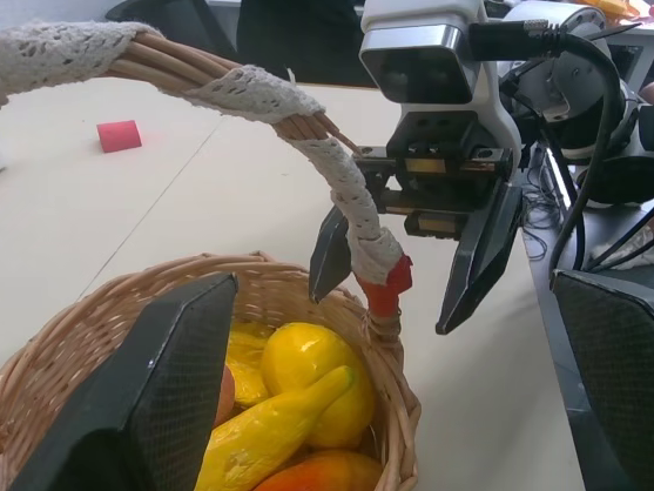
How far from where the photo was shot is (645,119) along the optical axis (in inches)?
12.03

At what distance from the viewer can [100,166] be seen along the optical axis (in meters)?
0.559

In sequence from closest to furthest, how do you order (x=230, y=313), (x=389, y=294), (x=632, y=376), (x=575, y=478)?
1. (x=632, y=376)
2. (x=230, y=313)
3. (x=389, y=294)
4. (x=575, y=478)

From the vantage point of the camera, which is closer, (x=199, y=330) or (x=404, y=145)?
(x=199, y=330)

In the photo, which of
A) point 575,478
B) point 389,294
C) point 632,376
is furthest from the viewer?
point 575,478

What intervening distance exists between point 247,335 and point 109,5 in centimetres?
112.9

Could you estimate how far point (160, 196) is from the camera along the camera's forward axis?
0.505 metres

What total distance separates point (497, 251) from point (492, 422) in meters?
0.155

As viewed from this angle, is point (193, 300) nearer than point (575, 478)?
Yes

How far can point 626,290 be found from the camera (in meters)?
0.079

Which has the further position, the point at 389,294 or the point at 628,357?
the point at 389,294

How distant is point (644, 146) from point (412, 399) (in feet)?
0.792

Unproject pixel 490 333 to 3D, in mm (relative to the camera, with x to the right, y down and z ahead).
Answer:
(125, 67, 348)

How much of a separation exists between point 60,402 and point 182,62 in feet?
0.661

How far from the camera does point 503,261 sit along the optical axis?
0.191 m

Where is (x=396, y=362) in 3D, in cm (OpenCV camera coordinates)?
(3.3, 5.5, 21.6)

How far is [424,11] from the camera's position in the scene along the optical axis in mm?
174

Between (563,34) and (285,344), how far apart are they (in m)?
0.200

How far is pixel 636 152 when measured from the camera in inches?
12.04

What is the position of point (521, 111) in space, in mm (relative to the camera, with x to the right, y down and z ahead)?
(121, -83, 282)

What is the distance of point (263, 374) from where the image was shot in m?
0.268

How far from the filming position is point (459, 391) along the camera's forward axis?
1.006 ft

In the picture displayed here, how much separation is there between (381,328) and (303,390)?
2.92 inches
